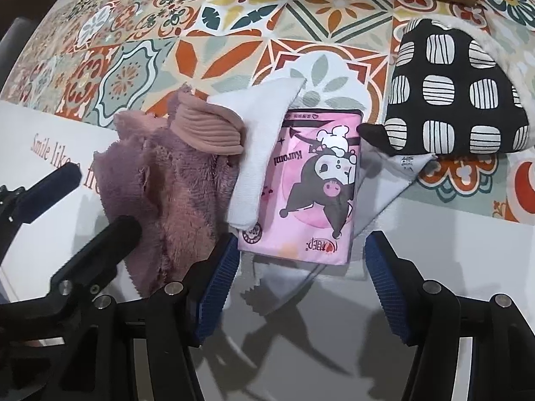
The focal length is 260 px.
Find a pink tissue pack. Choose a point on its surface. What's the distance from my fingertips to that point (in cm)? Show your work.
Where the fingertips would meet: pixel (303, 239), depth ≈ 12.9 cm
Pink tissue pack: pixel (305, 217), depth ≈ 10.6 cm
Ahead = object depth - fingertip depth = 10.6 - 12.9 = -2.3 cm
Right of the fingertips ≈ 0.1 cm
Down from the fingertips ≈ -1.6 cm
Straight-line distance = sqrt(ahead^2 + right^2 + down^2) = sqrt((-2.3)^2 + 0.1^2 + (-1.6)^2) = 2.8 cm
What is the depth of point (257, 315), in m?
0.12
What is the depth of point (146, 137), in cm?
12.4
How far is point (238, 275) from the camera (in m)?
0.13
